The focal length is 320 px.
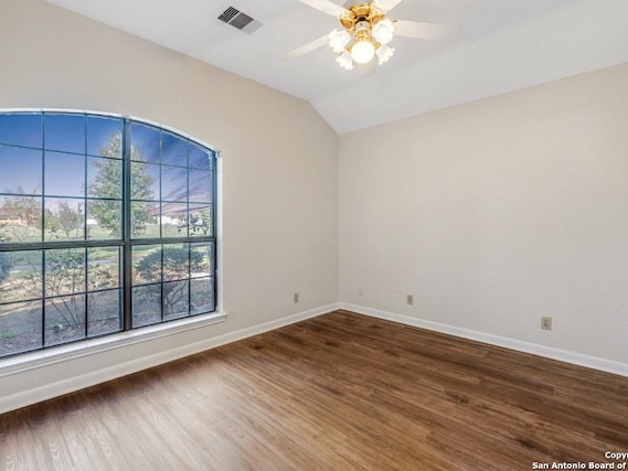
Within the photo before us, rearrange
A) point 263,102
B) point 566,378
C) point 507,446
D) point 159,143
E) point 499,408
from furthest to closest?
point 263,102 → point 159,143 → point 566,378 → point 499,408 → point 507,446

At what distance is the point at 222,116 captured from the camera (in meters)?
3.46

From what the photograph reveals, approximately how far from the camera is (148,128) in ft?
10.1

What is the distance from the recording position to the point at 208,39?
287cm

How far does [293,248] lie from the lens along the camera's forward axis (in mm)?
4222

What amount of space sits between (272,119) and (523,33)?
104 inches

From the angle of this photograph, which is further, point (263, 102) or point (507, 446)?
point (263, 102)

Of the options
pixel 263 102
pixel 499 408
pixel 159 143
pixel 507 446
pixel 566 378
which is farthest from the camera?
pixel 263 102

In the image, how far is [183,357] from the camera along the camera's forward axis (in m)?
3.18

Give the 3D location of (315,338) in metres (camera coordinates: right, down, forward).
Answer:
(0.02, 1.19, 3.67)

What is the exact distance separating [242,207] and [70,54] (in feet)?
6.29

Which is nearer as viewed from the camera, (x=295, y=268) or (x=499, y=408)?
(x=499, y=408)

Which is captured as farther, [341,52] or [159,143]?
[159,143]

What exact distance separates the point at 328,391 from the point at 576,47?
352 centimetres

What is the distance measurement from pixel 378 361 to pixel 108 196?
9.48ft

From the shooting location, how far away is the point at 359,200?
4615 mm

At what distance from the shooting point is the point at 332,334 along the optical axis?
12.4ft

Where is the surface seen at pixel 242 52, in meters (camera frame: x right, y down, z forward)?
(-0.69, -1.77, 3.09)

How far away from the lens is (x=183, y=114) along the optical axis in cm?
317

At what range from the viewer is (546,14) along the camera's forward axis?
2.46 meters

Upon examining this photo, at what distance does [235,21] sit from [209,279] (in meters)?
2.47

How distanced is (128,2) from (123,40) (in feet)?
1.47

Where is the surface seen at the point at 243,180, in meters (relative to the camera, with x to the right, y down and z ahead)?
(-0.80, -0.63, 3.66)
